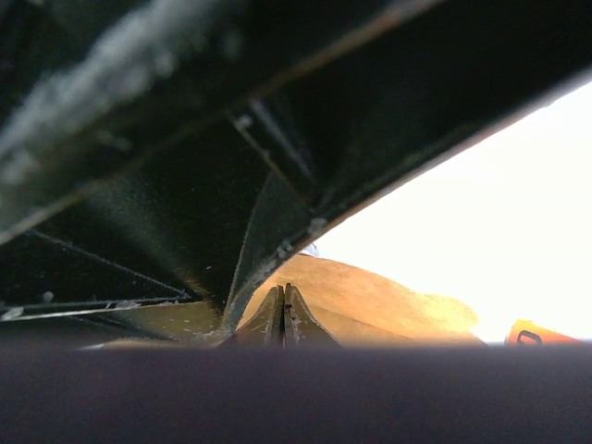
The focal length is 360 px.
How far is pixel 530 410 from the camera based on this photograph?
31 millimetres

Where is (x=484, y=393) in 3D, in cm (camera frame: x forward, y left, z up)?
(3.1, -1.6, -1.5)

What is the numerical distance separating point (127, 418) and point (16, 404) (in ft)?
0.04

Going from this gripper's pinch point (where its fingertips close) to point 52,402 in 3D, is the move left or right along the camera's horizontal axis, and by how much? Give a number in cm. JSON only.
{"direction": "left", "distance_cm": 1.7}

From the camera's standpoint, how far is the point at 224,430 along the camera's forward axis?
0.03m

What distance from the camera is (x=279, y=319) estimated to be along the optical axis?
0.09 meters

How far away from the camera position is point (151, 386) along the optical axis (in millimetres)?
31

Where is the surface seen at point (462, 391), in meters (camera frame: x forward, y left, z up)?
(0.031, -0.015, -0.015)

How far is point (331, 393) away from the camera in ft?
0.12

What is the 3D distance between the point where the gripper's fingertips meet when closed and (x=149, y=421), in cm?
12.0

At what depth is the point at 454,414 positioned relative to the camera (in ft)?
0.10

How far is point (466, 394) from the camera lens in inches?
1.23

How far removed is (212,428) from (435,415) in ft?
0.06

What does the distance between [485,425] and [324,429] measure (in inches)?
0.65

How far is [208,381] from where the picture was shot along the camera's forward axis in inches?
1.29

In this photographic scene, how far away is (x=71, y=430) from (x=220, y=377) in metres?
0.01

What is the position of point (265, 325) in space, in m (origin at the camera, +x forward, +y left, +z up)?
(0.087, 0.007, -0.024)

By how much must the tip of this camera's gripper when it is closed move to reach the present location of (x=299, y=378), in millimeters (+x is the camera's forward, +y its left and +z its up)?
(-105, -4, 1)

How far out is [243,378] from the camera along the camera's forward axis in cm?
4.1
